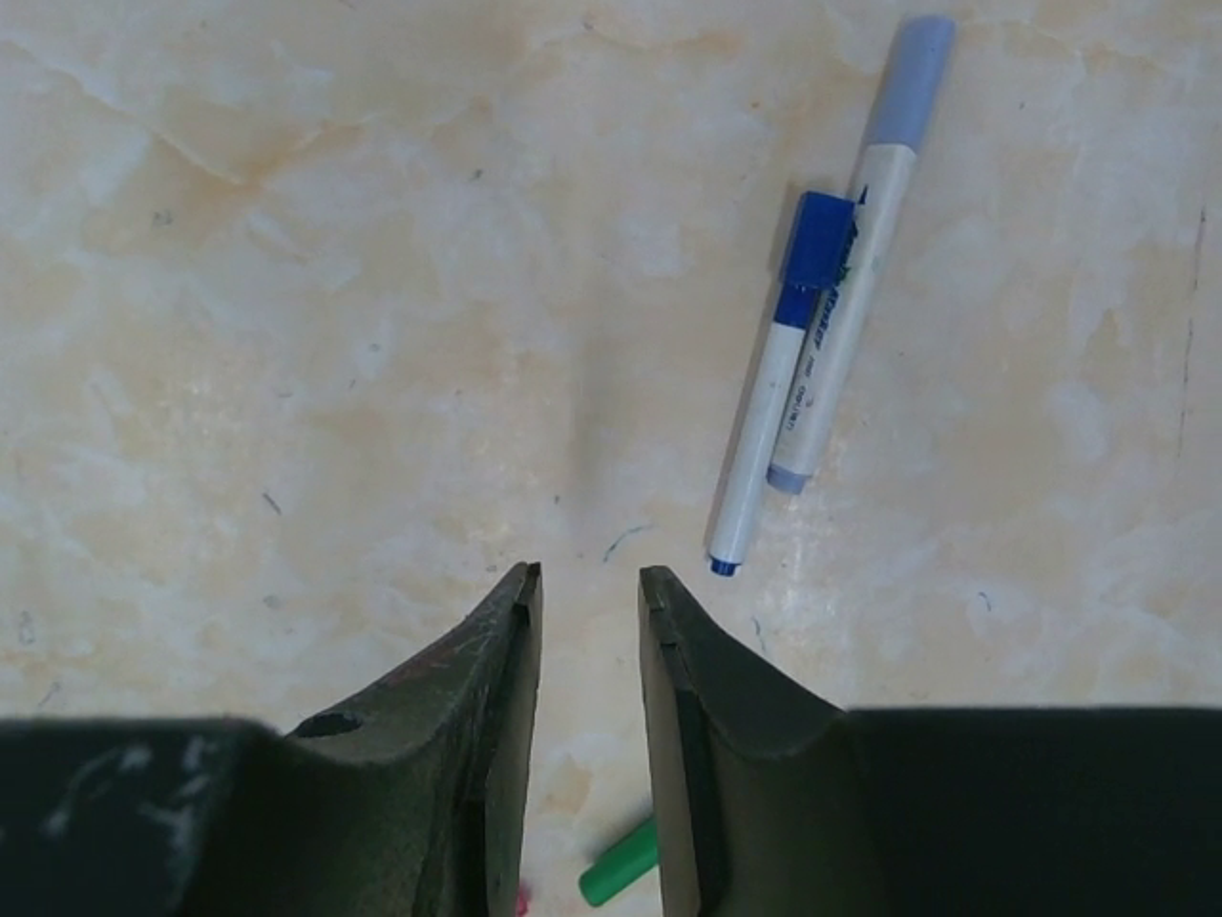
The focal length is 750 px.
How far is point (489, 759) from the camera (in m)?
0.090
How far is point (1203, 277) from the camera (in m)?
0.199
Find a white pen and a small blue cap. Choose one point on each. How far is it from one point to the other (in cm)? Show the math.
White pen: at (902, 113), depth ≈ 18.4 cm
Small blue cap: at (923, 46), depth ≈ 18.1 cm
Difference across the image ≈ 1.6 cm
Depth difference = 18.4 - 18.1 = 0.3 cm
Total distance = sqrt(difference across the image^2 + depth difference^2) = sqrt(1.6^2 + 0.3^2) = 1.6 cm
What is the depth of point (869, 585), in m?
0.221
